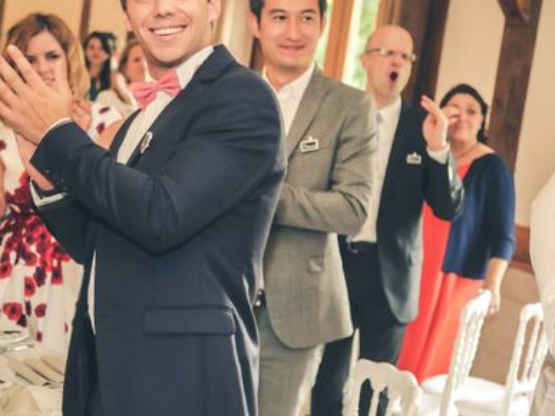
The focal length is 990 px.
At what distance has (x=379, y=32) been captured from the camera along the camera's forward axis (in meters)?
4.05

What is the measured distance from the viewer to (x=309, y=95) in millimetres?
3032

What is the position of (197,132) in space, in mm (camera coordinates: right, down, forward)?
(-133, -125, 1637)

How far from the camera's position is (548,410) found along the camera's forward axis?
1.66 m

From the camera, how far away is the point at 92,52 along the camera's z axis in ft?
23.2

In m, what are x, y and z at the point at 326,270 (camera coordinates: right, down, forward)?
(0.14, 0.19, 2.94)

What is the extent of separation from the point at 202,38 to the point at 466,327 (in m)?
1.95

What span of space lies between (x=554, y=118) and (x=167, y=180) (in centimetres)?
400

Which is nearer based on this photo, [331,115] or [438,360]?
[331,115]

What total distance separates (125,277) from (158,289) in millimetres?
64

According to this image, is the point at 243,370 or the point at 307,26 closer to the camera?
the point at 243,370

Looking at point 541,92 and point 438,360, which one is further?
point 541,92

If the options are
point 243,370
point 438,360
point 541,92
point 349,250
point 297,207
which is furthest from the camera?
point 541,92

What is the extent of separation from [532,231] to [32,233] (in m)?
1.82

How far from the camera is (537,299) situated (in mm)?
4917

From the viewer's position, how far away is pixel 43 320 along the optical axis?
296cm

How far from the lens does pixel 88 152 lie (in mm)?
1580

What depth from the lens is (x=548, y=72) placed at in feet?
17.2

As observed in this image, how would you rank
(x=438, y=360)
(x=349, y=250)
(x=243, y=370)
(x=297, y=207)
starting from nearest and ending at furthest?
(x=243, y=370) → (x=297, y=207) → (x=349, y=250) → (x=438, y=360)

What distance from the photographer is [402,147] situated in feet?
12.2

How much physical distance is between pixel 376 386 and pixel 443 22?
394 centimetres

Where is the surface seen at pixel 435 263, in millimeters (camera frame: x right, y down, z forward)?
(721, 253, 4548)

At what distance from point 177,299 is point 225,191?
19 cm
